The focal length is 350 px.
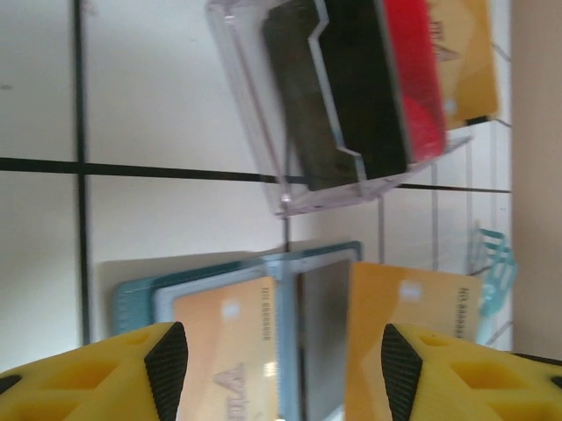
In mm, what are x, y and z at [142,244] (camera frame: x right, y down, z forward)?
(-53, 12, 134)

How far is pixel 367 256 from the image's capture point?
0.805ft

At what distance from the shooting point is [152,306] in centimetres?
12.3

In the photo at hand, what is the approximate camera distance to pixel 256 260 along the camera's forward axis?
0.554 ft

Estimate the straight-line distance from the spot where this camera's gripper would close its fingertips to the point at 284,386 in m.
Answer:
0.09

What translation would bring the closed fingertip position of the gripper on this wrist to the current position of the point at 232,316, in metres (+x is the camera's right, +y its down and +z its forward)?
(-0.021, 0.010, 0.053)

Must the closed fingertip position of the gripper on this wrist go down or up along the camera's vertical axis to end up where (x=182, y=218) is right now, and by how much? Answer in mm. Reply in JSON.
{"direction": "up", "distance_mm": 32}

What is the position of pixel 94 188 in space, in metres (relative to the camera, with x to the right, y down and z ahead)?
(-0.065, -0.009, 0.122)

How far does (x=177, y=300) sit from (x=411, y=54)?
0.507ft

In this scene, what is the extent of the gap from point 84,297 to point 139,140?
0.197 feet

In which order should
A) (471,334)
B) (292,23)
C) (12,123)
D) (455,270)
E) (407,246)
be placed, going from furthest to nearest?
(455,270) > (407,246) > (292,23) > (471,334) > (12,123)

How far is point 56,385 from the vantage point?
63mm

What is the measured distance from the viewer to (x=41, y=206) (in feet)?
0.36

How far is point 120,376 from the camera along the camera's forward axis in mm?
64

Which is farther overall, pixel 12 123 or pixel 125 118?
pixel 125 118

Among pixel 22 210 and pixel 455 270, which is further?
pixel 455 270

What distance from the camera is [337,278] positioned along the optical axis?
7.99 inches

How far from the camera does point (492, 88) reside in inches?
7.47

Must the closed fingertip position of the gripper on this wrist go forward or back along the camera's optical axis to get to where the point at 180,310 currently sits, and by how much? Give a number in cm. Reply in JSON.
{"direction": "forward", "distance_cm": 3.6}

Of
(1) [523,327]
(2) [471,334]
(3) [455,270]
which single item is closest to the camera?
(2) [471,334]

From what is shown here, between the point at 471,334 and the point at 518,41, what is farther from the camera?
the point at 518,41

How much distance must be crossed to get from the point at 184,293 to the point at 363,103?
4.62 inches

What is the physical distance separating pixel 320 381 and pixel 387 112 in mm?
146

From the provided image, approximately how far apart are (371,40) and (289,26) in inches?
1.76

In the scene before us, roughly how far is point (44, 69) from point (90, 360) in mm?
94

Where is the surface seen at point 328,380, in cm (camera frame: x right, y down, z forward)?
(2.8, 9.5, 19.5)

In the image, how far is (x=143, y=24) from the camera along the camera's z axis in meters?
0.13
